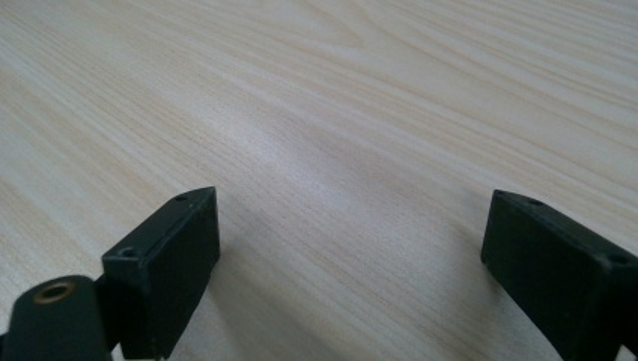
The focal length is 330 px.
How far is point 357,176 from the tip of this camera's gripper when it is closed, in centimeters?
1.0

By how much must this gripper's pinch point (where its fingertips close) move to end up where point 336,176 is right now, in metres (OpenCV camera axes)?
(-0.003, -0.008, 0.004)

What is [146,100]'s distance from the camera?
133mm

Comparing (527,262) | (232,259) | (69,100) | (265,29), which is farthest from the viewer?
(265,29)

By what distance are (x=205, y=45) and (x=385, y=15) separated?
0.287 ft

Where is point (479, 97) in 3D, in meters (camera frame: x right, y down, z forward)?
(0.066, -0.034, 0.134)

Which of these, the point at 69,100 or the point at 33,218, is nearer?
the point at 33,218

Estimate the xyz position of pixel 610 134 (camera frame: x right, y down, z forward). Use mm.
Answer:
(112, -18, 125)

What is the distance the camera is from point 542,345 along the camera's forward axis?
9.0cm

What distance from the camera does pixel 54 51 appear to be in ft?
0.485

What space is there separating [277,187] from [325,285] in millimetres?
37

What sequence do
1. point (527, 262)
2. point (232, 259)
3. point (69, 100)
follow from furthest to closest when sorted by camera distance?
point (69, 100)
point (232, 259)
point (527, 262)

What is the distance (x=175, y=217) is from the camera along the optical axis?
6.6 cm

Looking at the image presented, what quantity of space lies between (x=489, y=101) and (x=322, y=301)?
0.103m

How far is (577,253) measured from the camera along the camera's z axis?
0.196ft

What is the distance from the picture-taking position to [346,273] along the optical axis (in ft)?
0.327

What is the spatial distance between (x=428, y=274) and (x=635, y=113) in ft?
0.367

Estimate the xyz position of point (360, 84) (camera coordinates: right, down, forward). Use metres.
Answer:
(0.018, -0.040, 0.137)

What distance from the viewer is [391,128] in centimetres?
12.6

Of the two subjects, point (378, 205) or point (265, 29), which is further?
point (265, 29)

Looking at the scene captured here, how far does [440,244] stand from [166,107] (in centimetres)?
11.5

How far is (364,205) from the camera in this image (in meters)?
0.111

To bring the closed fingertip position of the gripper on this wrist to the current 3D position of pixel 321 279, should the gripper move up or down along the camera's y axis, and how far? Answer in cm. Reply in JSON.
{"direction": "down", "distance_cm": 2.3}

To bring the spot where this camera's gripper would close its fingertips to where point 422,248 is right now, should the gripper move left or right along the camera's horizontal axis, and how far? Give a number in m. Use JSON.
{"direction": "right", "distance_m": 0.024}

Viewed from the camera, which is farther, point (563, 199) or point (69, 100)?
point (69, 100)

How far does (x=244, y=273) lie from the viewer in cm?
10.0
